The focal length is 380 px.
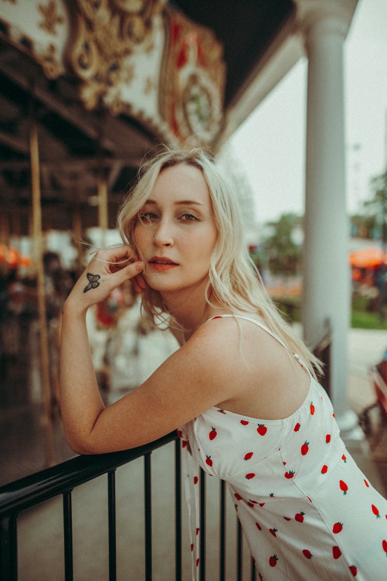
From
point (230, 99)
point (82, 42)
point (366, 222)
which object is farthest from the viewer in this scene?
point (366, 222)

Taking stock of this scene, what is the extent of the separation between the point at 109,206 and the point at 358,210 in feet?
58.7

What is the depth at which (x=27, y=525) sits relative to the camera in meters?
2.39

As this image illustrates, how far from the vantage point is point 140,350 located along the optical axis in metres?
7.37

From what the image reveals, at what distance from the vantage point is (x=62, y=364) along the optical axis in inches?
41.0

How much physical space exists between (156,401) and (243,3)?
6434mm

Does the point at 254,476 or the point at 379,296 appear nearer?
the point at 254,476

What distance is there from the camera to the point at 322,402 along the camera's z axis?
1.13 meters

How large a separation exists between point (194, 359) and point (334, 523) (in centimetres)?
61

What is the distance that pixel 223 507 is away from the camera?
1526 millimetres

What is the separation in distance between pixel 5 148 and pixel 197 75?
10.3ft

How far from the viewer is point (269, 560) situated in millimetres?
1163

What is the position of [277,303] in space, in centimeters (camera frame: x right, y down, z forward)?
(34, 5, 150)

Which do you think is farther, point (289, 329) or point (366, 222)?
point (366, 222)

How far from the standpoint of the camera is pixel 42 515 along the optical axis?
249 centimetres

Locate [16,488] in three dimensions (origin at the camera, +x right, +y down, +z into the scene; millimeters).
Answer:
(-384, 430, 814)

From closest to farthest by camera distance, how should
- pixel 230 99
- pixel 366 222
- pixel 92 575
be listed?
pixel 92 575 → pixel 230 99 → pixel 366 222

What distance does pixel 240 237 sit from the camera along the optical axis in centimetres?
117

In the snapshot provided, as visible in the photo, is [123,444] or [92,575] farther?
[92,575]

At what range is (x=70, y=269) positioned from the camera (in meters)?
6.30

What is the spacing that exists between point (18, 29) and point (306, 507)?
2622mm

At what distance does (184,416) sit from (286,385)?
0.29 metres

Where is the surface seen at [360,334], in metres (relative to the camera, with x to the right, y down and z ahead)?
(4.99, 1.32, 11.19)
